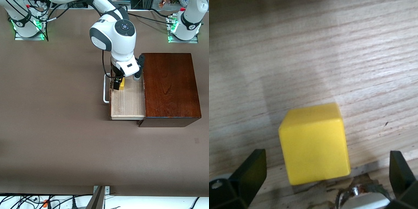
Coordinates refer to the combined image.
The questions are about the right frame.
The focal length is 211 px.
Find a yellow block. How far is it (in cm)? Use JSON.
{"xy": [314, 143], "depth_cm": 15.4}
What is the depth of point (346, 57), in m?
0.194
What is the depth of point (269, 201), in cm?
16.7
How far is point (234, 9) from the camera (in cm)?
17.8
